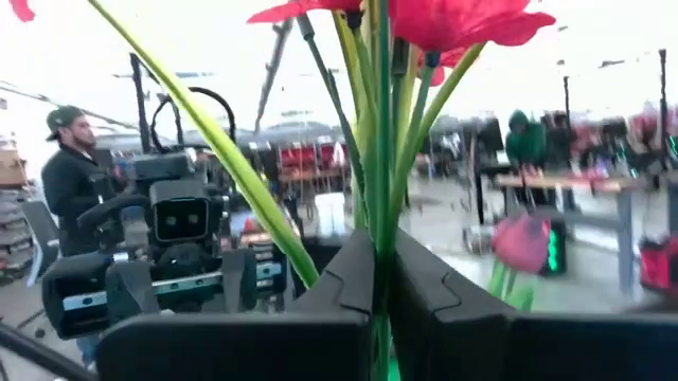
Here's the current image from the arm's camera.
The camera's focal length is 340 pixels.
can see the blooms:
Y
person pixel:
x=69, y=181
